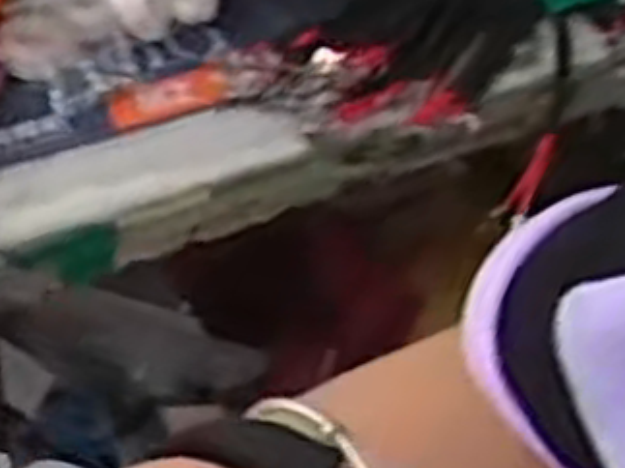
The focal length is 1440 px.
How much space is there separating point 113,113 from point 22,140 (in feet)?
0.173

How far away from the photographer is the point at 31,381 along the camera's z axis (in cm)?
97.6

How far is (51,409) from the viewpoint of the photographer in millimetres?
989

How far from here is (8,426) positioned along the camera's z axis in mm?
991

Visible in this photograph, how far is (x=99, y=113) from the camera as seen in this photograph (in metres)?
0.737

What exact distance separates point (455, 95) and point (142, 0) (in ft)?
0.588

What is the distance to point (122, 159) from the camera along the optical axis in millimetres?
693

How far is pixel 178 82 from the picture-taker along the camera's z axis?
75.9 cm

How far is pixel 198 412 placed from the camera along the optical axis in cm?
100.5

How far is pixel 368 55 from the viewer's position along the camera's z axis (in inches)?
29.48

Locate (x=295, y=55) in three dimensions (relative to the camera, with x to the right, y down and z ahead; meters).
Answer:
(-0.009, -0.091, 0.736)

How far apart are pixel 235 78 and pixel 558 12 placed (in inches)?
8.21

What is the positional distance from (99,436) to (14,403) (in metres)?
0.064

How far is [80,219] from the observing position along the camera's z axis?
67.4cm

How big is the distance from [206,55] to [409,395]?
1.280ft

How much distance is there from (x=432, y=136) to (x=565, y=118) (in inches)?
4.35

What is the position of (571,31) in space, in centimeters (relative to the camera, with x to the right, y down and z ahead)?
(14.6, -11.5, 83.6)

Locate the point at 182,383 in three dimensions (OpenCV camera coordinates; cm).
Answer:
(-8.9, 10.3, 99.2)
